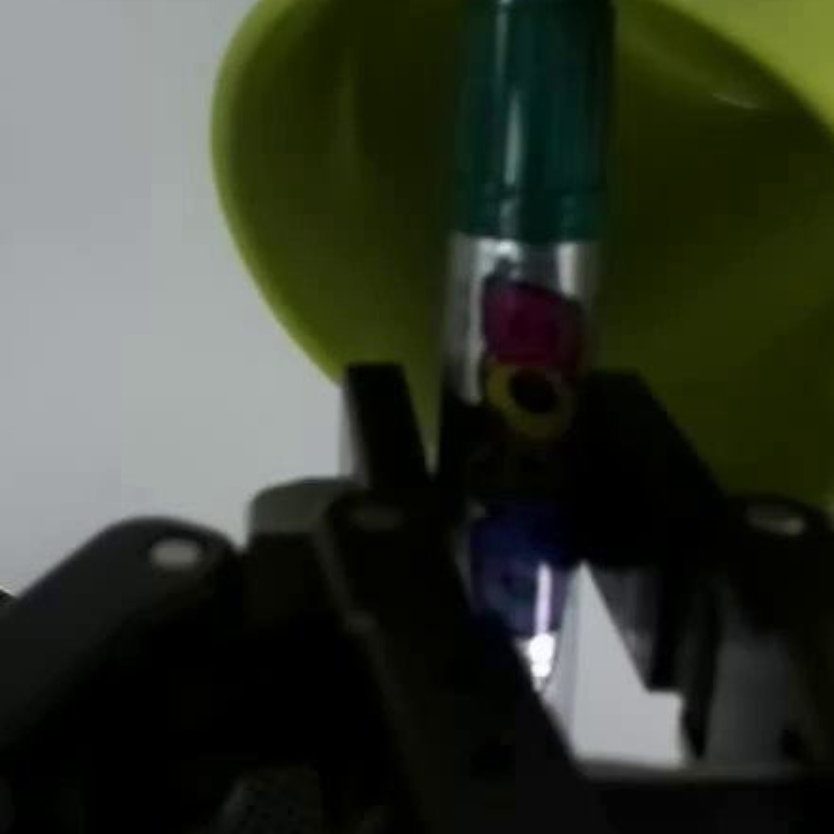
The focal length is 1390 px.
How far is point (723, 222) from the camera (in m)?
0.20
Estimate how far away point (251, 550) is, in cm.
13.1
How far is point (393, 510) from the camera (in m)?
0.13
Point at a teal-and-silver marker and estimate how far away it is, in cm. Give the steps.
Position in the image: (533, 88)
Edge pixels: (445, 334), (587, 343)
Apparent size = √((587 − 445)² + (343 − 334)²) = 142 px
Physical size ≈ 1.6 cm
Distance from the camera = focal length × physical size / apparent size = 1390 × 1.6 / 142 = 15.7 cm
